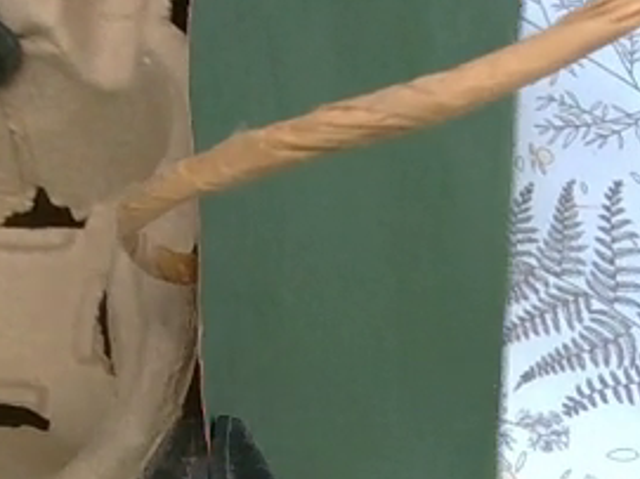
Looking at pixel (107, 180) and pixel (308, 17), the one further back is pixel (107, 180).
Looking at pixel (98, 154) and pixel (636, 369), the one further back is pixel (636, 369).
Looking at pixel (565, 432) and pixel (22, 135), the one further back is pixel (565, 432).
